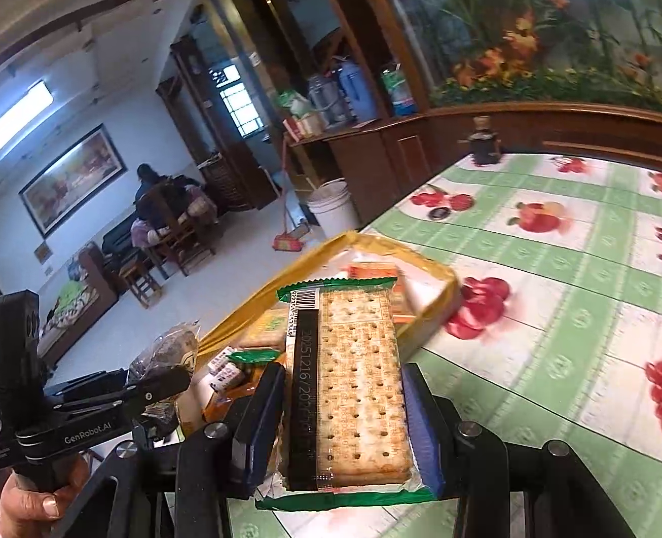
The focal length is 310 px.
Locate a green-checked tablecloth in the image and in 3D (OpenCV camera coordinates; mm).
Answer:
[586,286], at (249, 12, 230)

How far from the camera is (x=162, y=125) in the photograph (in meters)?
4.157

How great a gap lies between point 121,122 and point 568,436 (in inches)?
222.36

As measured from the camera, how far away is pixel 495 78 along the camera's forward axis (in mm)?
969

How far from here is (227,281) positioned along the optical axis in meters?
2.499

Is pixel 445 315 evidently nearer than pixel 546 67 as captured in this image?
Yes

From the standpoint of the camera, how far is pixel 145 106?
3919 millimetres

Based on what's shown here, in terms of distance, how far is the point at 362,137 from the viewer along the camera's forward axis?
1512mm

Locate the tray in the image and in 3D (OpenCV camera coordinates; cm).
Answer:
(434,306), at (8.9, 3.2, 25.9)

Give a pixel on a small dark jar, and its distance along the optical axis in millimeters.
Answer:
[484,144], 516 millimeters

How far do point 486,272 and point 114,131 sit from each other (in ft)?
17.989

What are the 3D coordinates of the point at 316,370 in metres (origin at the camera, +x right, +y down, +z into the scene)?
(-0.006, 0.038, 0.114)

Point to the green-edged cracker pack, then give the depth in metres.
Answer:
(358, 387), 0.107 metres

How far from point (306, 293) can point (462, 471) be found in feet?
0.337

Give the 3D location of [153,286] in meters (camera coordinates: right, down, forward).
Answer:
(-1.949, 0.161, 3.039)

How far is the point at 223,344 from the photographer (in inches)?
14.25

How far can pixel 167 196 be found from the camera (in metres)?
2.823

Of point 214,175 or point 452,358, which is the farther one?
point 214,175

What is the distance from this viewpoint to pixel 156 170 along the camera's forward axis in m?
4.237

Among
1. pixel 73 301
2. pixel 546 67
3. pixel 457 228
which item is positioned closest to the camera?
pixel 457 228

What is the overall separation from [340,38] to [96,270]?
4.143 metres
